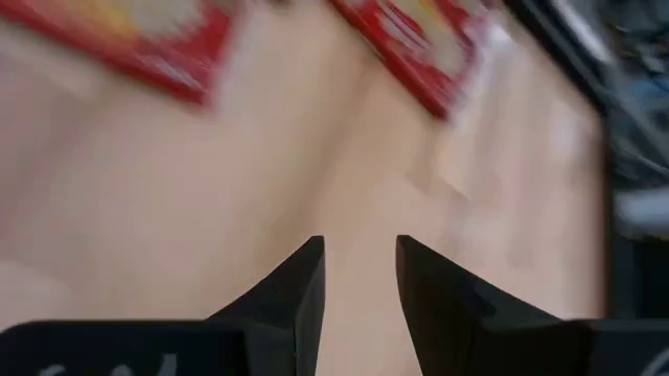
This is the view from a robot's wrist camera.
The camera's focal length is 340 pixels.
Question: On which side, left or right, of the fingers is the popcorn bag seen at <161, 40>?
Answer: Left, judging by the image.

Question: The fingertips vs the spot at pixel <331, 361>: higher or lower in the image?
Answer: The fingertips are higher in the image.

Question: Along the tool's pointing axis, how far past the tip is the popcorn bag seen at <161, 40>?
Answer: The popcorn bag seen at <161, 40>: 10.2 cm.

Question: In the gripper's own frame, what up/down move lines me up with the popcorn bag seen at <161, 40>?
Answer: It's 6.8 cm up in the gripper's frame.

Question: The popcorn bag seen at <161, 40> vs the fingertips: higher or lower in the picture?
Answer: In the picture, the popcorn bag seen at <161, 40> appears higher than the fingertips.

